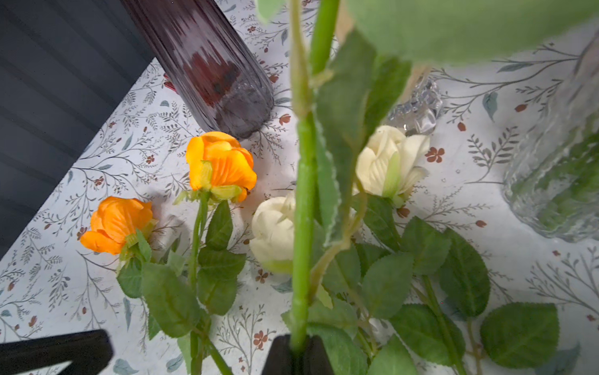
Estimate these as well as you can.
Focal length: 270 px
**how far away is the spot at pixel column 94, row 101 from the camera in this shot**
50.1 cm

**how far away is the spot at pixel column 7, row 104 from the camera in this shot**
40.7 cm

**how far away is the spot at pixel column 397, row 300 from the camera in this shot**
19.7 cm

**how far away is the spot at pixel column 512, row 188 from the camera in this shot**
20.4 cm

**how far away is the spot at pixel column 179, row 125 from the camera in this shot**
39.3 cm

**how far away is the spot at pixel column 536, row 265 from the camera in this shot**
19.2 cm

